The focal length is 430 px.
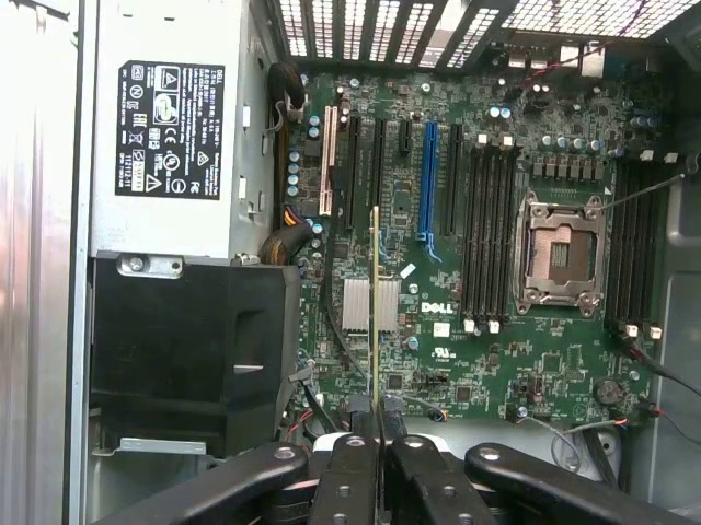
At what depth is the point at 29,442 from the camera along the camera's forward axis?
368 mm

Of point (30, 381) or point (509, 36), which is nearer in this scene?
point (509, 36)

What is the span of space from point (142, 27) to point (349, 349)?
25.6 centimetres

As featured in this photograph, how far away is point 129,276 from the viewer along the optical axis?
0.207 m

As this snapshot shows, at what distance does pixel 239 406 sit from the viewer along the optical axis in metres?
0.224

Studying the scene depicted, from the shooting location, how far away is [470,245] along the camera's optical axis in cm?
35.9

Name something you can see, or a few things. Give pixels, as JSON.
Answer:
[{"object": "ram", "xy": [376, 305]}]

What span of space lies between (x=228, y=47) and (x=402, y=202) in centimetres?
19.1

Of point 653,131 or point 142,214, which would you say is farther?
point 653,131

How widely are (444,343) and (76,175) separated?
0.286 meters

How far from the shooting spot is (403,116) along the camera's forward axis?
1.168 feet

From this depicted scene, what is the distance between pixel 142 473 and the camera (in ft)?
0.832

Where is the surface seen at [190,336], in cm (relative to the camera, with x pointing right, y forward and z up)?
(-7.8, 21.0, -3.3)

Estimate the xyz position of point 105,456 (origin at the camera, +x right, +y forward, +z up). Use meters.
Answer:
(-0.130, 0.227, -0.101)

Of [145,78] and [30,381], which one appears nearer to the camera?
[145,78]

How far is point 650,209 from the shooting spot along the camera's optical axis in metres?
0.363

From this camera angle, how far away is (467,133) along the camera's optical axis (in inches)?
14.09

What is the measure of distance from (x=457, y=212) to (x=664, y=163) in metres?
0.175
